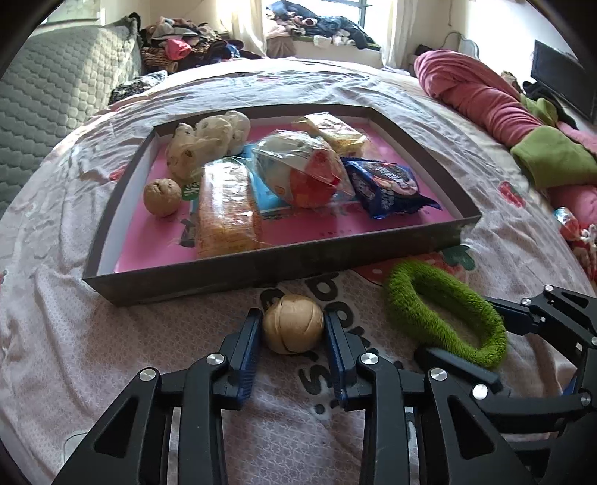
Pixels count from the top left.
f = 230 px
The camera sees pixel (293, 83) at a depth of 42.8 cm.
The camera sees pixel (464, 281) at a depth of 14.2 cm.
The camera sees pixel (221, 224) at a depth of 12.9 cm.
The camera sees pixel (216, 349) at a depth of 11.3 cm.
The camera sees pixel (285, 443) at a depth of 8.1 cm.
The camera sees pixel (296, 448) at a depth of 8.0 cm.
